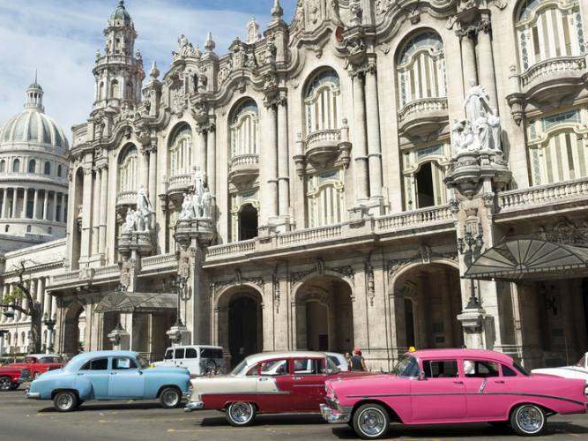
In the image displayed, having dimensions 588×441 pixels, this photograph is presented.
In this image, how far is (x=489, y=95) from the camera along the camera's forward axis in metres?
29.2

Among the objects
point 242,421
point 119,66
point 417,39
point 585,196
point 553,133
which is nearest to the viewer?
point 242,421

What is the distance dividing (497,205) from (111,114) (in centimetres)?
3436

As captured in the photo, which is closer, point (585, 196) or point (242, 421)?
point (242, 421)

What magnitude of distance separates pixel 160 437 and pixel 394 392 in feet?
15.2

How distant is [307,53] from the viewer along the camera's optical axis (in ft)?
122

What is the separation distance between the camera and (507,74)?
29229 mm

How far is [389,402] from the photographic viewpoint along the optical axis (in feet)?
41.1

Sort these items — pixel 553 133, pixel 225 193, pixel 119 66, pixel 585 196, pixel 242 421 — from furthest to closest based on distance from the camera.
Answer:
1. pixel 119 66
2. pixel 225 193
3. pixel 553 133
4. pixel 585 196
5. pixel 242 421

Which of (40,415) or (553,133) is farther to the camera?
(553,133)

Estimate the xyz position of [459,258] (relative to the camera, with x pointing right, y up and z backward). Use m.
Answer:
(6.45, -1.50, -26.05)

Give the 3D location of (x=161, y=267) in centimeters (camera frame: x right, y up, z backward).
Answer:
(-810, -289, -4008)

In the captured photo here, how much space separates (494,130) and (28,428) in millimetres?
20864

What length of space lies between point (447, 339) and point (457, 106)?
10.8 meters

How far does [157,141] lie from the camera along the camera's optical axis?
45710mm

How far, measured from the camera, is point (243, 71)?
39.9 meters

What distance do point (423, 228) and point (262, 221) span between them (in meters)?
11.3

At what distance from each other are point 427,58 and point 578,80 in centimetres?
768

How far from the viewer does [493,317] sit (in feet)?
82.0

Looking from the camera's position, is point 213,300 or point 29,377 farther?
point 213,300

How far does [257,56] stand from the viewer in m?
40.7

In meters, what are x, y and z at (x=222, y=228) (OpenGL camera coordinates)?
(-4.31, -0.50, -39.63)

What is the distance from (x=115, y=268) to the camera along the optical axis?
146 feet
